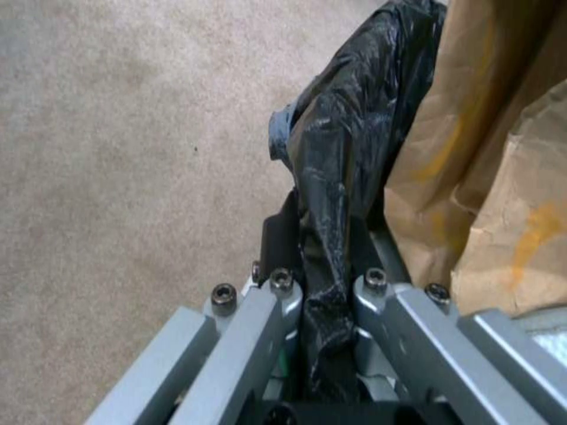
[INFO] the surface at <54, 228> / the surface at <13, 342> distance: 4.3 inches.
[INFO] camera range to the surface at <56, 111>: 17.1 inches.
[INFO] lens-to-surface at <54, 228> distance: 14.6 inches.
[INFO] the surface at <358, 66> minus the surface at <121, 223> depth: -11.5 inches.
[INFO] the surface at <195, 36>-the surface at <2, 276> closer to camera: The surface at <2, 276>.
